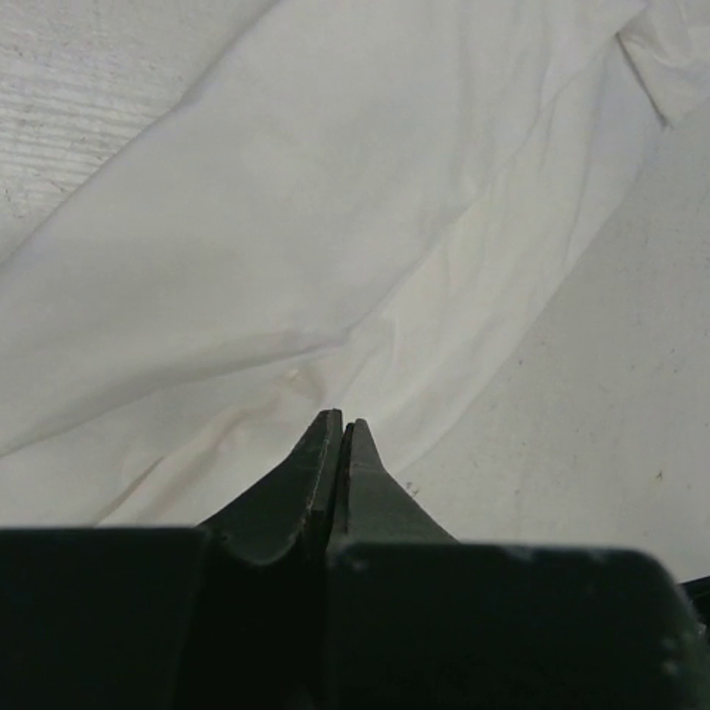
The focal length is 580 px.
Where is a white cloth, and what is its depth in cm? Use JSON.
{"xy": [343, 228], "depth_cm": 27.9}
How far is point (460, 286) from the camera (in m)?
0.322
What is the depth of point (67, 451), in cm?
24.5
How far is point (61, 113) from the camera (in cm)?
21.8
